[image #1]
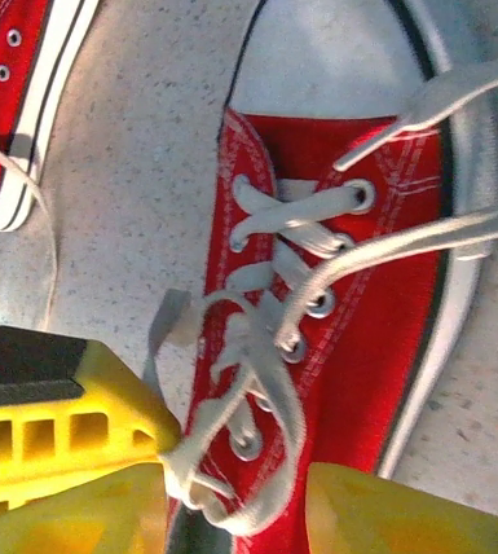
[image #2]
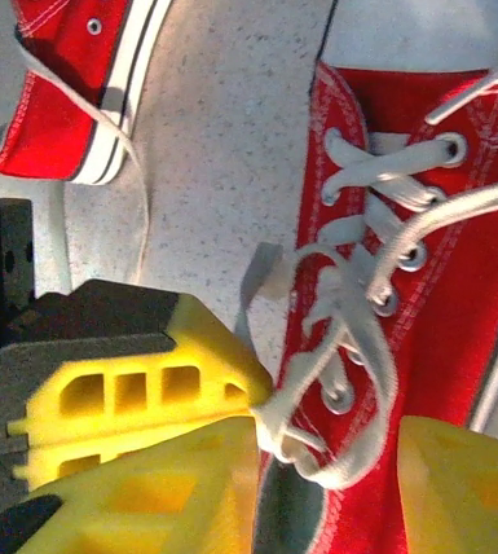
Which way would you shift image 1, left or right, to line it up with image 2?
Right.

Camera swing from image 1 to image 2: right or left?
Left.

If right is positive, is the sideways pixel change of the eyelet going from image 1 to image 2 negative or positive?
Positive.

